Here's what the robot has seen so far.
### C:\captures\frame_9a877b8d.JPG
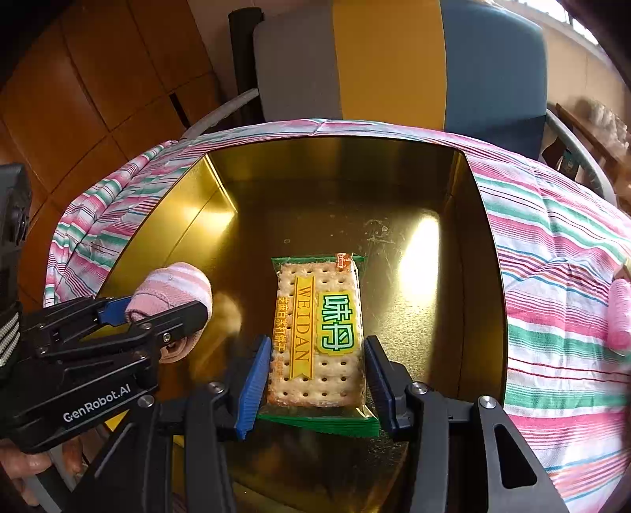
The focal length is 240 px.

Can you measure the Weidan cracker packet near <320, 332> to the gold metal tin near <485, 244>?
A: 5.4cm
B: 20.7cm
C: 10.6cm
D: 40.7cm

C: 10.6cm

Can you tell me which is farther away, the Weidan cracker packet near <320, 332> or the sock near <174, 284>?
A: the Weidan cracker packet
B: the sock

B: the sock

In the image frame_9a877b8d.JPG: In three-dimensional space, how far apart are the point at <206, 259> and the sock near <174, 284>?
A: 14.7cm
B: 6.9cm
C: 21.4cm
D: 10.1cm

B: 6.9cm

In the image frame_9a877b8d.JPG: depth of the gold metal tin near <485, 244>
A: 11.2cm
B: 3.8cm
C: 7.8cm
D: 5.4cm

A: 11.2cm

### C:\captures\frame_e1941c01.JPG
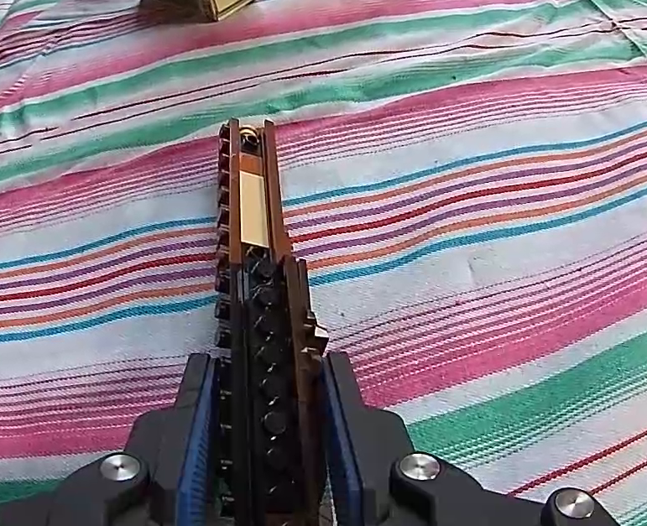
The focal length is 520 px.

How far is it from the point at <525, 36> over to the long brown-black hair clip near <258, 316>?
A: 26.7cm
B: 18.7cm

B: 18.7cm

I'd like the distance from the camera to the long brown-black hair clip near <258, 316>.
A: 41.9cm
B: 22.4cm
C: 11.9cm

C: 11.9cm

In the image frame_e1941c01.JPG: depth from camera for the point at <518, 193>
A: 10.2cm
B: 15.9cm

B: 15.9cm

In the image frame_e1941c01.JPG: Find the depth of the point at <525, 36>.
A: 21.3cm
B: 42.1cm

A: 21.3cm

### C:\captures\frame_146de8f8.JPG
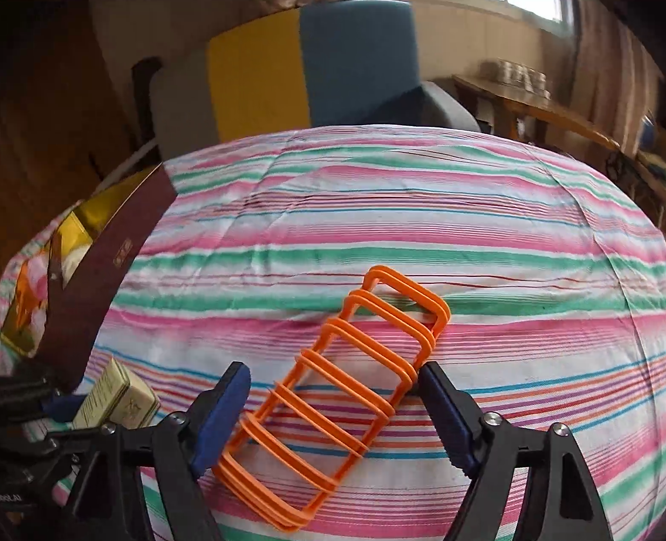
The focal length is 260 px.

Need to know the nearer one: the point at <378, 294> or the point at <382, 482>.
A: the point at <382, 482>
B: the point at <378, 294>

A: the point at <382, 482>

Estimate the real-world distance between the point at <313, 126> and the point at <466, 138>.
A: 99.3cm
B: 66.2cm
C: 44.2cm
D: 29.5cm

B: 66.2cm

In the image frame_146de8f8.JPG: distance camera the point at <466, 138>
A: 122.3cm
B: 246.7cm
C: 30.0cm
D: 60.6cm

C: 30.0cm

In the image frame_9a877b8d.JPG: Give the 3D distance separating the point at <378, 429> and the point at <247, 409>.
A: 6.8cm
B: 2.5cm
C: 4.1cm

A: 6.8cm

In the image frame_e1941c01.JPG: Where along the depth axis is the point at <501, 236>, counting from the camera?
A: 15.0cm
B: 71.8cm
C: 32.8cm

A: 15.0cm

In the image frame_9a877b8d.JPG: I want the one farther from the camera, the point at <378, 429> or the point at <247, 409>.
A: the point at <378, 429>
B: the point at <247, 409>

A: the point at <378, 429>

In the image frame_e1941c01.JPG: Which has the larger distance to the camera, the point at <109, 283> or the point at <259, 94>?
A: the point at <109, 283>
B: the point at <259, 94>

B: the point at <259, 94>

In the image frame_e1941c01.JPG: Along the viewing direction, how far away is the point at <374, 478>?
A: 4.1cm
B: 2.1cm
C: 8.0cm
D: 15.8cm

C: 8.0cm

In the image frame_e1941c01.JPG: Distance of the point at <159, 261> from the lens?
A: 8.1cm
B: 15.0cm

B: 15.0cm

